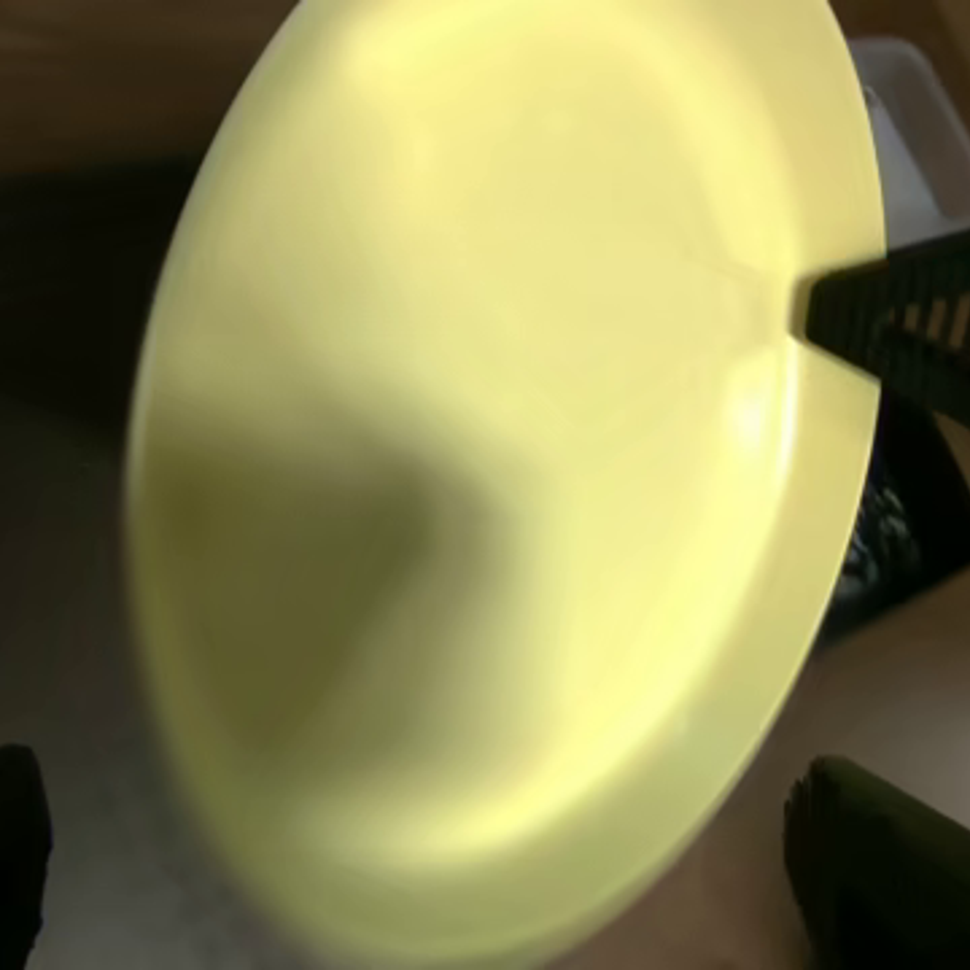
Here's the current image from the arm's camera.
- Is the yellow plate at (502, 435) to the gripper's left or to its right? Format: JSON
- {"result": "right"}
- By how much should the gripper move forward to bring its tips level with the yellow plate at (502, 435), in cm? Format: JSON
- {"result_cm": 7.4}
